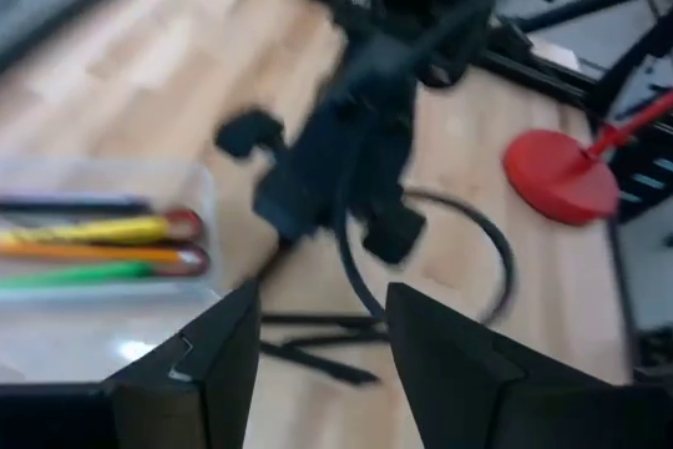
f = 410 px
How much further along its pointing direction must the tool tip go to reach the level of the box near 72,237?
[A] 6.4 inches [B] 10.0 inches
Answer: [B] 10.0 inches
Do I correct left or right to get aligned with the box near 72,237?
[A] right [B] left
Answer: [B] left
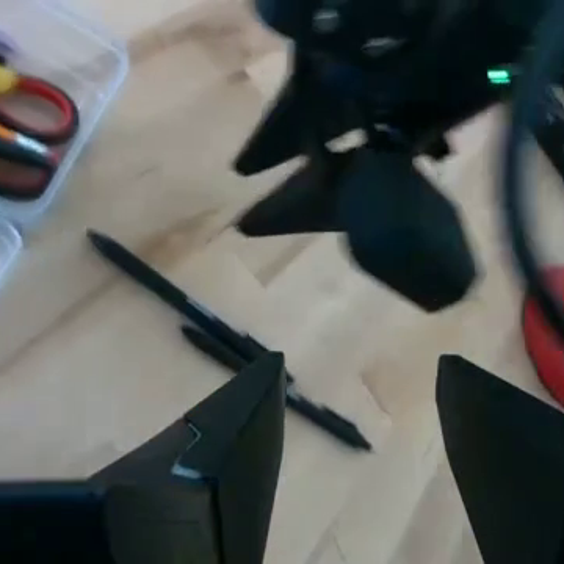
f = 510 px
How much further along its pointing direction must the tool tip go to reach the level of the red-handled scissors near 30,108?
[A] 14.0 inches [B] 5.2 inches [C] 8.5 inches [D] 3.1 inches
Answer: [C] 8.5 inches
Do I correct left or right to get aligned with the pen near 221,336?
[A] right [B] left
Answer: [B] left
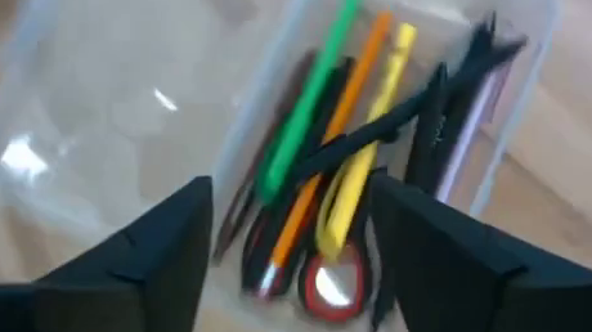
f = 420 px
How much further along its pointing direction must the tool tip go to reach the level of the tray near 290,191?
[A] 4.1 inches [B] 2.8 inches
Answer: [A] 4.1 inches
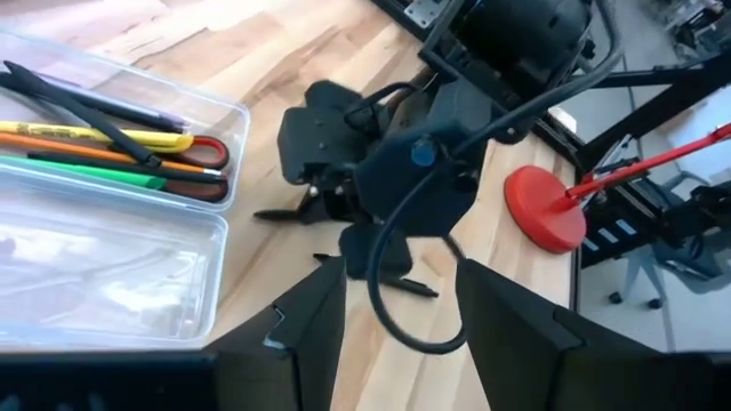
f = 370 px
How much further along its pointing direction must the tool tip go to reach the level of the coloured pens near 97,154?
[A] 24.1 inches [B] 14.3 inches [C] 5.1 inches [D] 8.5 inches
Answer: [D] 8.5 inches
